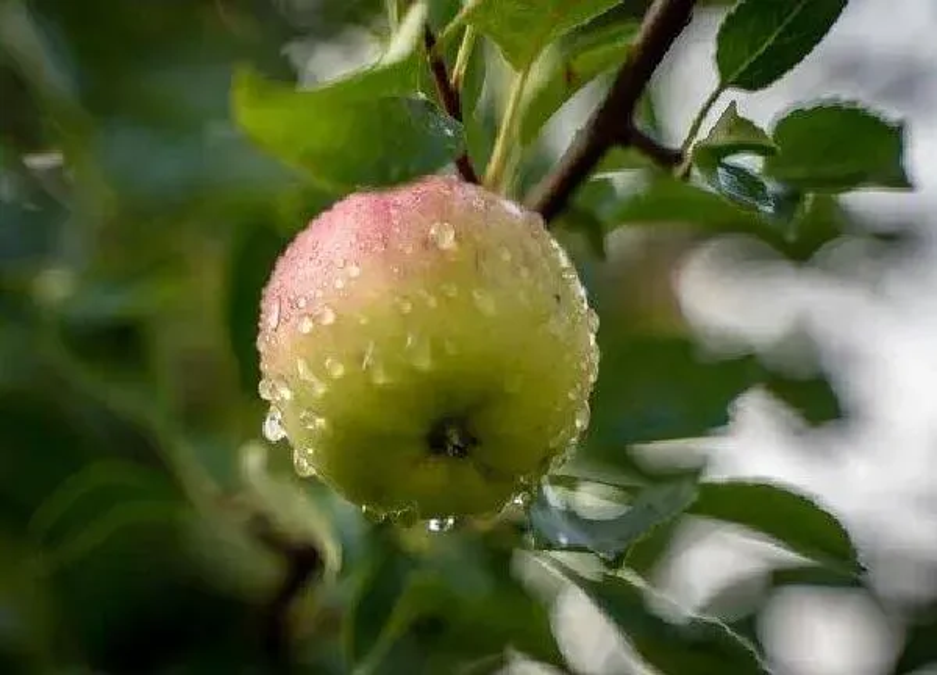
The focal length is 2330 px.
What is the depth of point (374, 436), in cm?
44.4
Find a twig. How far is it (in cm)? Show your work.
Pixel: (447, 99)
Edge pixels: (427, 27), (472, 182)
Size in the image = √((472 - 427)² + (182 - 27)²) = 161 px
Physical size ≈ 3.4 cm
Depth = focal length × physical size / size in the image = 2330 × 3.4 / 161 = 49.2 cm
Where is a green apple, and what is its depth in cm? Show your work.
Pixel: (427, 349)
Edge pixels: (280, 261), (577, 436)
Size in the image = √((577 - 280)² + (436 - 261)²) = 345 px
Physical size ≈ 6.7 cm
Depth = focal length × physical size / size in the image = 2330 × 6.7 / 345 = 45.2 cm
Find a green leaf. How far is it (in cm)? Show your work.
Pixel: (347, 128)
Edge pixels: (235, 110), (459, 149)
Size in the image = √((459 - 235)² + (149 - 110)²) = 227 px
Physical size ≈ 4.5 cm
Depth = focal length × physical size / size in the image = 2330 × 4.5 / 227 = 46.2 cm
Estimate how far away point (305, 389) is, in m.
0.447
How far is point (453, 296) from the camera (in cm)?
44.3
